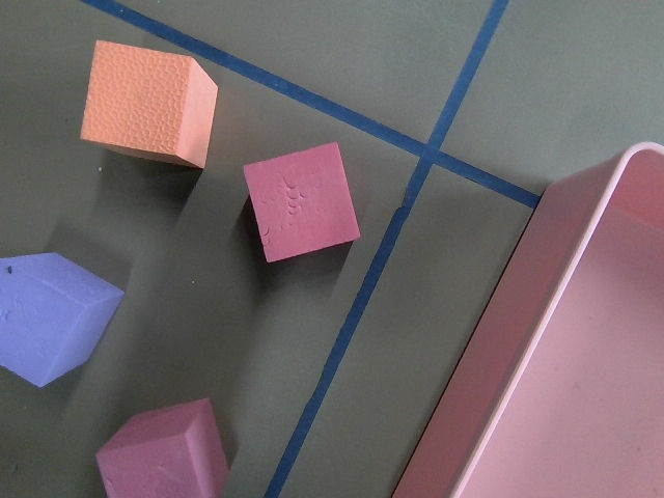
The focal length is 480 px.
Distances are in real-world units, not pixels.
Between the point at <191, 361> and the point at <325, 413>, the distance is 107 millimeters.
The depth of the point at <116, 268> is 353 millimeters.
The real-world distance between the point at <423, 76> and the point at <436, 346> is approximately 198 millimeters.
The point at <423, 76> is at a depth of 346 millimeters.
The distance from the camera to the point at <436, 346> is 356 millimeters.
